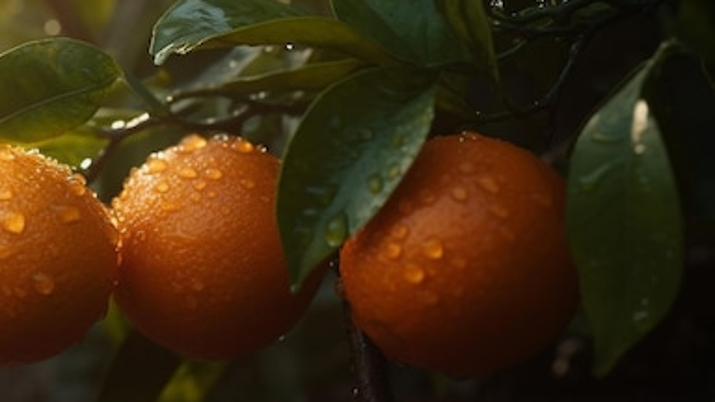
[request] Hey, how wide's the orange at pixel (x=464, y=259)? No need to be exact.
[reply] My estimate is 7cm.
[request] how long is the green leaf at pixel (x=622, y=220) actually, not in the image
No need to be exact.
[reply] Roughly 9cm.
